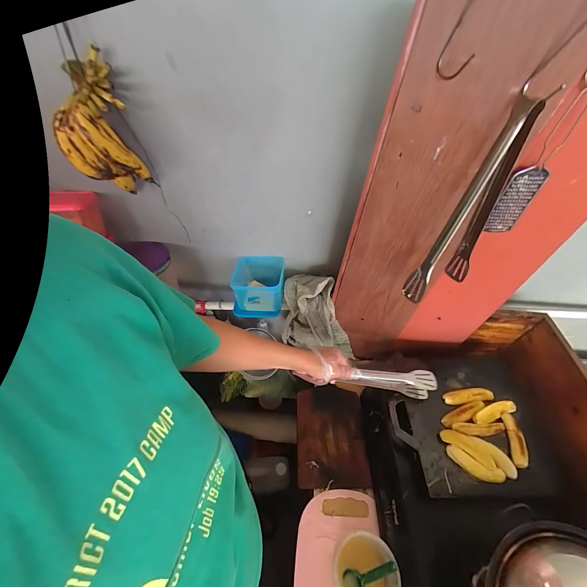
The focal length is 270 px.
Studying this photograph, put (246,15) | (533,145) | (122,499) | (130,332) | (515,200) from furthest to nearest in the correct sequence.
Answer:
(515,200)
(533,145)
(246,15)
(130,332)
(122,499)

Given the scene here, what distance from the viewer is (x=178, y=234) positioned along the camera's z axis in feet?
2.313

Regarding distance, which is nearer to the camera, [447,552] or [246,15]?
[246,15]

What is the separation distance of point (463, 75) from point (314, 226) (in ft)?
1.358

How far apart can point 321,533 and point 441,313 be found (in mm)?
570

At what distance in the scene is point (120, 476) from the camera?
0.193 m

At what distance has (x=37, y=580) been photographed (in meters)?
0.141

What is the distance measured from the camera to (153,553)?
0.673 ft

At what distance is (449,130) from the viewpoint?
1.207 feet

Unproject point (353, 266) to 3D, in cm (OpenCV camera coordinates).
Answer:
(12.8, -5.9, 58.3)

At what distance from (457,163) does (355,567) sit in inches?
30.24

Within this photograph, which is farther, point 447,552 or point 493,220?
point 447,552

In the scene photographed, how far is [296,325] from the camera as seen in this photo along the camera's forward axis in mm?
746

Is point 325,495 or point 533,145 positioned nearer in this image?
point 533,145

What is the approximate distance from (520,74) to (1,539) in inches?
23.00

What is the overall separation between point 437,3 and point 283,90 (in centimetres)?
20.6

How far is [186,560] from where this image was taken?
256 mm

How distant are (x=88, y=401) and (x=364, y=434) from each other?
2.163 feet

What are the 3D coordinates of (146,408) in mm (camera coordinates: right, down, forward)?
(-122, 96, 227)

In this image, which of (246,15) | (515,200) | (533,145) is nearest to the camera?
(246,15)

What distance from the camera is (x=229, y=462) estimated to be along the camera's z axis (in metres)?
0.336

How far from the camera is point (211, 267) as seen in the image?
79.9cm

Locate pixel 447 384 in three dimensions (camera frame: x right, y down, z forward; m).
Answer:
(0.377, 0.224, 0.670)
